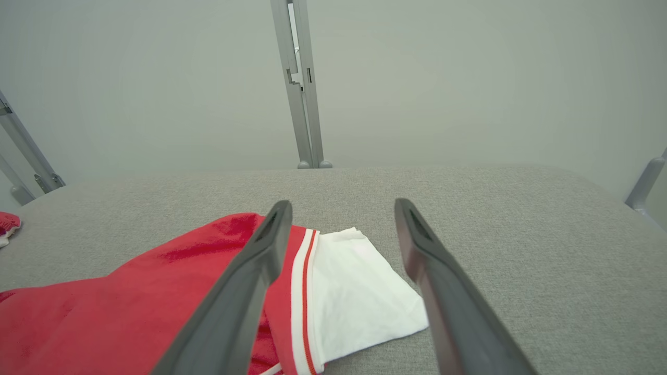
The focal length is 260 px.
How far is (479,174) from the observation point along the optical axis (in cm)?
41.4

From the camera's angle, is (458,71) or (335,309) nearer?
(335,309)

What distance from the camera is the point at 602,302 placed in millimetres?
213

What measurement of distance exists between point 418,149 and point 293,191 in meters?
0.46

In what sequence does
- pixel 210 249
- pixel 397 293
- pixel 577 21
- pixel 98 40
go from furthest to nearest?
pixel 98 40
pixel 577 21
pixel 210 249
pixel 397 293

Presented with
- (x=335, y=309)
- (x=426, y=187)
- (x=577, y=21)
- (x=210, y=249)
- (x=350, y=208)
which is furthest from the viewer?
(x=577, y=21)

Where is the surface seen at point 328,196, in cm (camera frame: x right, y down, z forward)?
(-0.9, 1.5, 37.9)

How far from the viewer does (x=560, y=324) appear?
0.20 meters

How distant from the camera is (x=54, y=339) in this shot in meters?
0.19

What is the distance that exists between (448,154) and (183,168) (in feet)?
2.74

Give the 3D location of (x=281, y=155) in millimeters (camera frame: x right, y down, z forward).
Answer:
(-160, -93, 787)

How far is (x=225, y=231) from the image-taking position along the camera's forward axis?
0.26 metres

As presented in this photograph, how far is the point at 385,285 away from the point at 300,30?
60.2 cm

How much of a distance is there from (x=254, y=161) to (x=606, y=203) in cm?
78.3

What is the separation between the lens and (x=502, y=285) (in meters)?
0.23

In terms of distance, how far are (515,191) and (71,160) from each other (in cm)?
131.8

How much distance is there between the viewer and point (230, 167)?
827 mm

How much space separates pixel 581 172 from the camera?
71.1cm

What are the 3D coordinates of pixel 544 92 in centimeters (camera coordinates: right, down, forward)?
(51.5, -23.0, 61.6)

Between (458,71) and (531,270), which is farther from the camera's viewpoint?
(458,71)

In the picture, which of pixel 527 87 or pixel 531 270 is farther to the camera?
pixel 527 87

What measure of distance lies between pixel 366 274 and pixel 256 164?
654 mm

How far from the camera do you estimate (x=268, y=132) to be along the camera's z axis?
2.457ft
